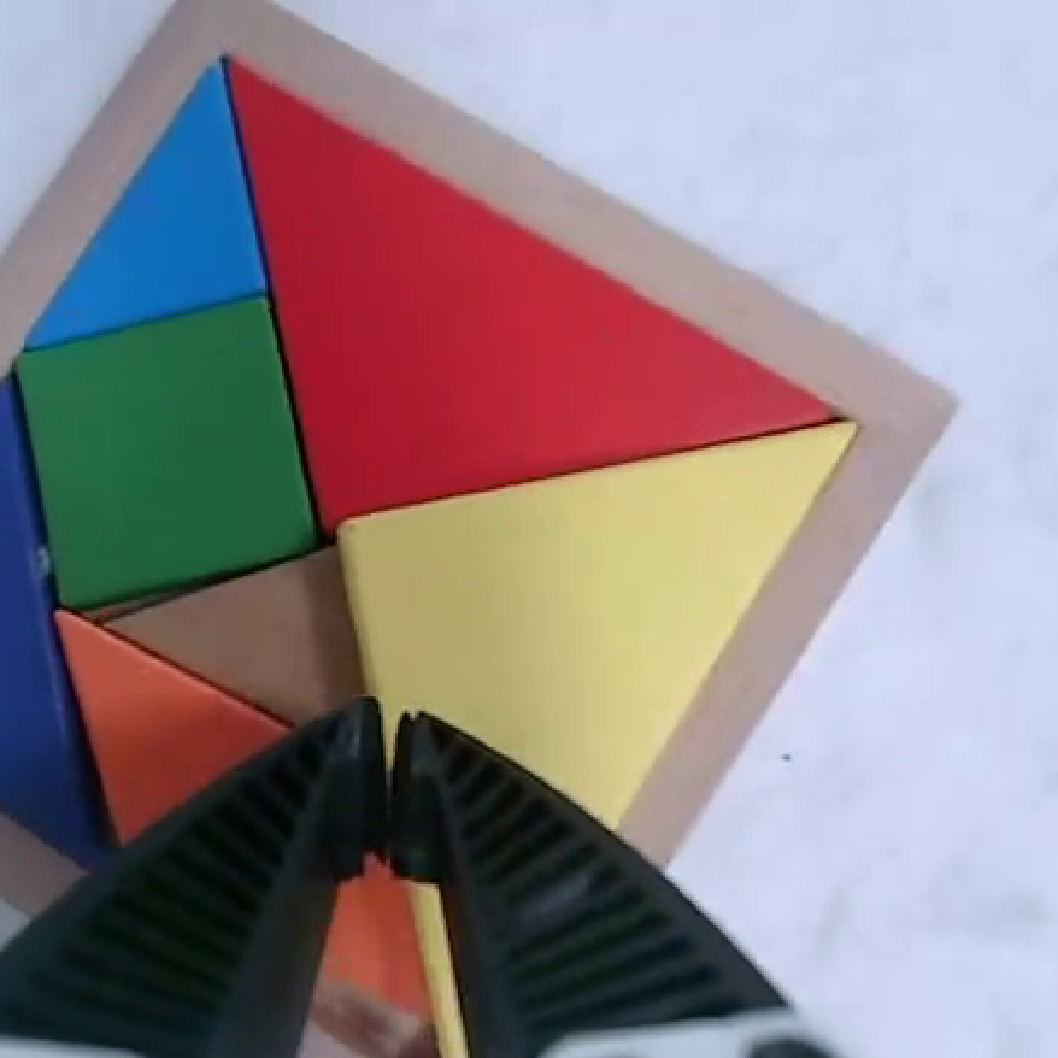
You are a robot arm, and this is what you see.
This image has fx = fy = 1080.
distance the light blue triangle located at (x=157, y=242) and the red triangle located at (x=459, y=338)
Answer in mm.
45 millimeters

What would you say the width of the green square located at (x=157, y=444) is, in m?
0.036 meters

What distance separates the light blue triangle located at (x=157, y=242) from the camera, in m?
0.153 meters

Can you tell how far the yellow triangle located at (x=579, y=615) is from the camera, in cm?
14.4 centimeters

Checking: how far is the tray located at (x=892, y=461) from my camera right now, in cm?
14.6 centimeters

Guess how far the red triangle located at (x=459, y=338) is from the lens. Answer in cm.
15.0 centimeters

